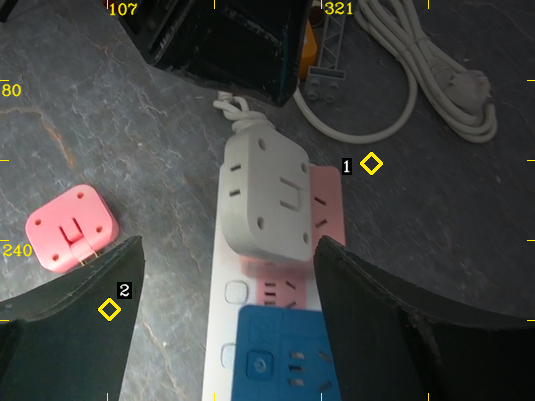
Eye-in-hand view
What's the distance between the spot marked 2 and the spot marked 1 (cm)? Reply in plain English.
A string stretched from the spot marked 2 to the spot marked 1 would measure 26.7 centimeters.

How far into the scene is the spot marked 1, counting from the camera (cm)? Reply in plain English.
The estimated depth of the spot marked 1 from the camera is 32.2 centimeters.

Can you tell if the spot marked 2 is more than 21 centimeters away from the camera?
no

